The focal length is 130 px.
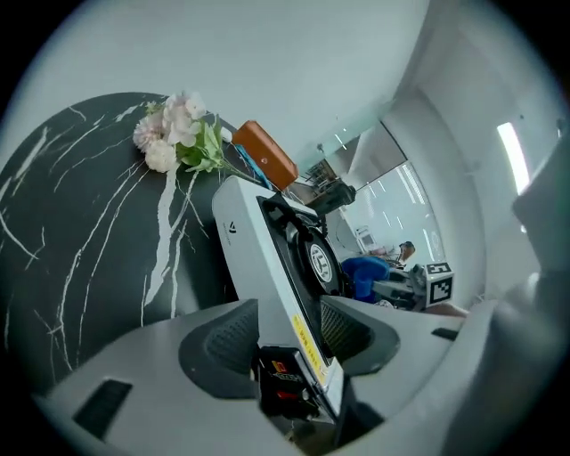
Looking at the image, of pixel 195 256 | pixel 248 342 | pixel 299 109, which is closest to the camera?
pixel 248 342

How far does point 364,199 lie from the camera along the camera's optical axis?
2.28 m

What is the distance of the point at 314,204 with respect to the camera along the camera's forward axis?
47.2 cm

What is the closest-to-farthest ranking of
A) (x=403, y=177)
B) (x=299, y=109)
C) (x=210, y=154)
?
(x=210, y=154) < (x=299, y=109) < (x=403, y=177)

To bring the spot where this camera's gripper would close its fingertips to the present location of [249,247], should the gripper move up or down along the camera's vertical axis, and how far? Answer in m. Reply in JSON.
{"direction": "up", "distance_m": 0.037}

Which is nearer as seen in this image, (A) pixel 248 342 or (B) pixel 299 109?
(A) pixel 248 342

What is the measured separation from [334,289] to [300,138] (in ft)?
5.79

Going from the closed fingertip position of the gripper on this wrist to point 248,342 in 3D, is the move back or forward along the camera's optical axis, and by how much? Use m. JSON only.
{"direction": "back", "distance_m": 0.034}

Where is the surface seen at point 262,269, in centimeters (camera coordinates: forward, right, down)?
(12.3, -2.3, 3.6)

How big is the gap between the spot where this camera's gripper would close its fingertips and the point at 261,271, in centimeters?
3.8

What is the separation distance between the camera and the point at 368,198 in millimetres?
2250

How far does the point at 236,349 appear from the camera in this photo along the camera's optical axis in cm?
6.1

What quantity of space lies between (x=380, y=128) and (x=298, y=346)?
317.9cm

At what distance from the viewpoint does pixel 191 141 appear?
5.79 inches

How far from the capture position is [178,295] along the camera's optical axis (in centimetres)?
10.8

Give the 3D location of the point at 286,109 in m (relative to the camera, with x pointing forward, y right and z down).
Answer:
(0.938, -0.007, -1.062)

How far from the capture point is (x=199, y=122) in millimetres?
134

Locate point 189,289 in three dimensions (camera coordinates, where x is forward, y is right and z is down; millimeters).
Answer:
(120, -105, 63)

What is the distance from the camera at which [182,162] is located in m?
0.18

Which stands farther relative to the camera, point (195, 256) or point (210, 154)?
point (210, 154)

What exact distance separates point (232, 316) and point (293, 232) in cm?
13.7

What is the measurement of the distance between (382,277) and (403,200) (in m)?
2.63

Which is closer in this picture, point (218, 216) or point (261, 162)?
point (218, 216)

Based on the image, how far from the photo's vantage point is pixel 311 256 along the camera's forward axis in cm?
19.3

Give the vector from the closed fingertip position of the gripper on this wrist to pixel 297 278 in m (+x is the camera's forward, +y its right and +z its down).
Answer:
(0.034, 0.003, -0.001)

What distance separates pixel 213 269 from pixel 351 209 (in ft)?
8.61

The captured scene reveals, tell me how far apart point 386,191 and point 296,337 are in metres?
2.80
